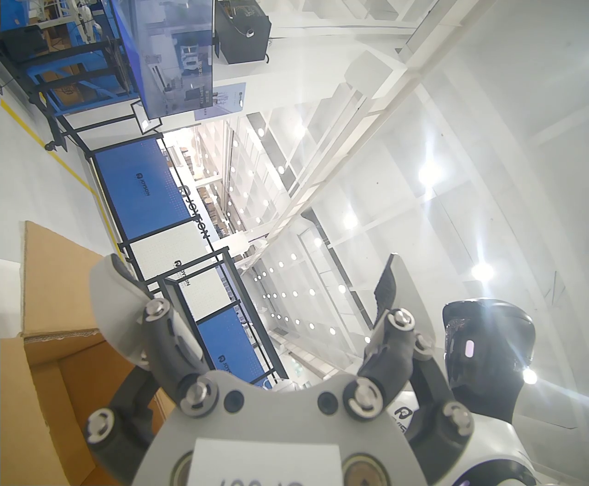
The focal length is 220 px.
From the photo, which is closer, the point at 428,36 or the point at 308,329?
the point at 428,36

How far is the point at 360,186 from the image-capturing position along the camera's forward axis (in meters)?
5.378

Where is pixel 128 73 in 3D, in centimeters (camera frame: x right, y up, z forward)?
(-149.7, 169.3, 200.9)

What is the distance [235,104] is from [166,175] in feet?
5.207

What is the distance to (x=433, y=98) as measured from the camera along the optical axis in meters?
4.072

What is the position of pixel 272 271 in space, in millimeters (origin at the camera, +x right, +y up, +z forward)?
(-295, -806, 7330)

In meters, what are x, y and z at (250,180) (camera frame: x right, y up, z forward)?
(-0.935, 2.011, 6.636)

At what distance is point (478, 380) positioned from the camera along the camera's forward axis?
0.438 metres

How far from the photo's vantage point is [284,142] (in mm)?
5825

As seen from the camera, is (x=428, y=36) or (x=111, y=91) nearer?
(x=111, y=91)

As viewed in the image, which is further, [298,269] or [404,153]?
[298,269]

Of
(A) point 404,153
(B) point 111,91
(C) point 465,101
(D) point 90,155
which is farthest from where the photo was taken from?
(A) point 404,153

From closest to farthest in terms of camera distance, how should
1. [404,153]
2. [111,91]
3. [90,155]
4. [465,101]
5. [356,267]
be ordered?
1. [111,91]
2. [90,155]
3. [465,101]
4. [404,153]
5. [356,267]

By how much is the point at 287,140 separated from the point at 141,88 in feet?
13.537

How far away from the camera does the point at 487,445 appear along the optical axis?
338 millimetres

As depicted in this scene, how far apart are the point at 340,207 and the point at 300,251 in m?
1.843

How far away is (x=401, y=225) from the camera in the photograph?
190.44 inches

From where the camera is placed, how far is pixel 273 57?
10.484ft

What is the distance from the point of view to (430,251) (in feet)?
14.793

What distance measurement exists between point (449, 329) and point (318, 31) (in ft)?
14.203

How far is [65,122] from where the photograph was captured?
2.426m

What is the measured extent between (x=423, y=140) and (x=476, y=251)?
8.082 feet

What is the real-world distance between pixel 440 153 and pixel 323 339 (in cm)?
569.8
